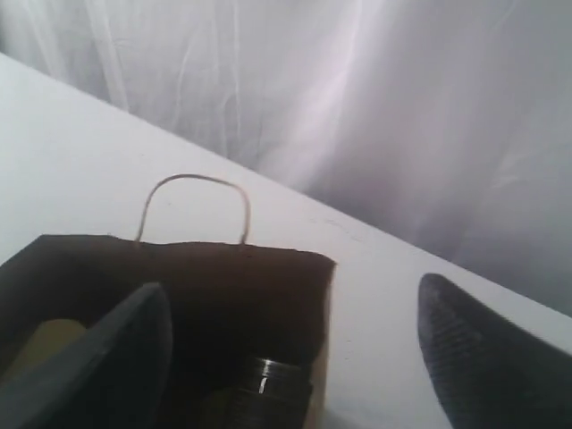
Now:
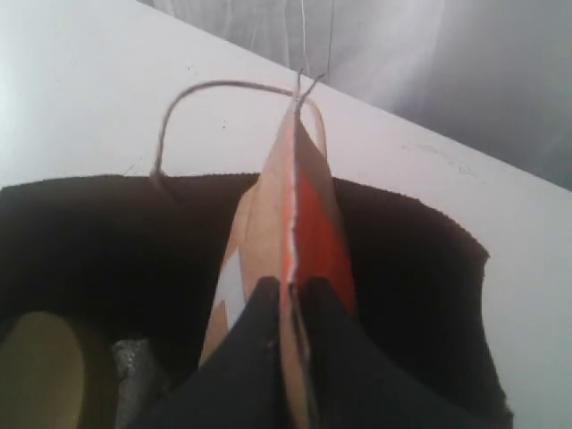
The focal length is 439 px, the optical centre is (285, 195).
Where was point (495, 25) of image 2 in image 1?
[374, 135]
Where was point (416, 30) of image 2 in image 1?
[321, 134]
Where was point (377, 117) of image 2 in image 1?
[294, 196]
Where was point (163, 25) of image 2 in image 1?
[120, 115]
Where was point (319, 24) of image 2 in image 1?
[250, 124]
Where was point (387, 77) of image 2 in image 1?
[302, 166]
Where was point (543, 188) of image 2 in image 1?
[412, 252]
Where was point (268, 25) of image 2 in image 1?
[210, 121]
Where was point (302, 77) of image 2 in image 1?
[236, 163]
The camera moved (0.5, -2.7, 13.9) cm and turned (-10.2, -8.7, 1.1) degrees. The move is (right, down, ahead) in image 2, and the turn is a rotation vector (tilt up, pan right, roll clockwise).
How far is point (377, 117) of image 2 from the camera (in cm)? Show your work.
In image 1: (294, 196)
Lens distortion: small
Without the rotation = (294, 196) rotated by (10.2, 8.7, -1.1) degrees = (362, 115)
Disparity in x = 362 - 377 = -15 px
Pixels from centre = 362 - 285 = 77 px
Depth = (focal length * move right - pixels from centre * move ahead) / disparity = (439 * 0.5 - 77 * 13.9) / (-15) = (219.5 - 1070.3) / (-15) = -850.8 / (-15) = 56.7 cm
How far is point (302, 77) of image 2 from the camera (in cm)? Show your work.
In image 1: (236, 163)
Lens distortion: small
Without the rotation = (236, 163) rotated by (10.2, 8.7, -1.1) degrees = (301, 83)
Disparity in y = 83 - 77 = 6 px, too small to triangulate
Depth by eye: about 61.6 cm
